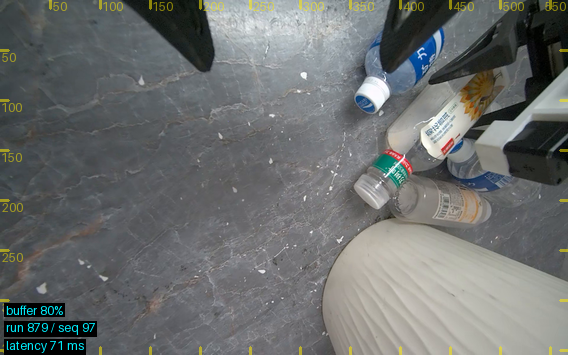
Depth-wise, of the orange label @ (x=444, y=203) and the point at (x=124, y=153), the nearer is the point at (x=124, y=153).
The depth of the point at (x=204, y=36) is 90 mm.
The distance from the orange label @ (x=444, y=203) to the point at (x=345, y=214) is 118 mm.
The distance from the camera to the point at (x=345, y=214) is 273 mm.
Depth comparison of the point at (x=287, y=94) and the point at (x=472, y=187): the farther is the point at (x=472, y=187).
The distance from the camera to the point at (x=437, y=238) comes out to 228 mm.
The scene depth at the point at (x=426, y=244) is 219 mm.
